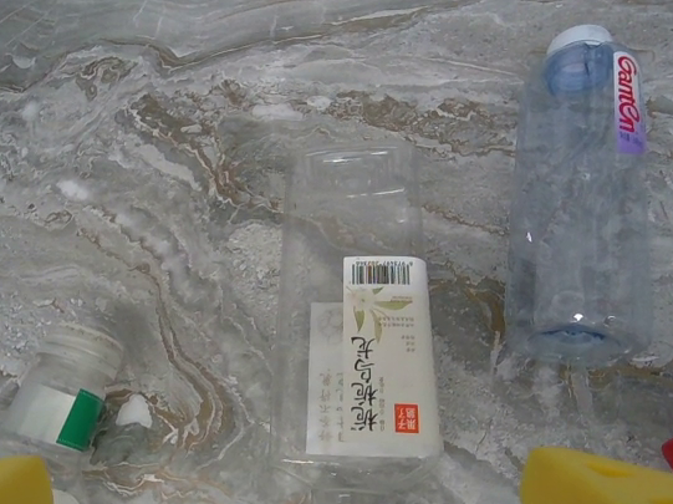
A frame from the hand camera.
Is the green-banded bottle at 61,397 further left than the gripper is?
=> Yes
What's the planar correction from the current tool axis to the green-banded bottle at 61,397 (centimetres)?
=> Left: 10.5 cm, then down: 7.3 cm
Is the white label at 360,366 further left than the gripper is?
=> No
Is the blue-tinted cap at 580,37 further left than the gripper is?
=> No
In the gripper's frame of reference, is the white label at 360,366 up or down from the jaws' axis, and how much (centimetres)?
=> Down: 4.0 cm
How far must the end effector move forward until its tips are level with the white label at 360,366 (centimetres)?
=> 9.7 cm
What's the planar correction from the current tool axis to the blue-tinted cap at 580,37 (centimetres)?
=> Right: 15.6 cm, then up: 8.5 cm
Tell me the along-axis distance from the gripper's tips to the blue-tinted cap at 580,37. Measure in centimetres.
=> 21.4 cm
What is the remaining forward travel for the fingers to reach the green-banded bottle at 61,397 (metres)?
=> 0.119 m
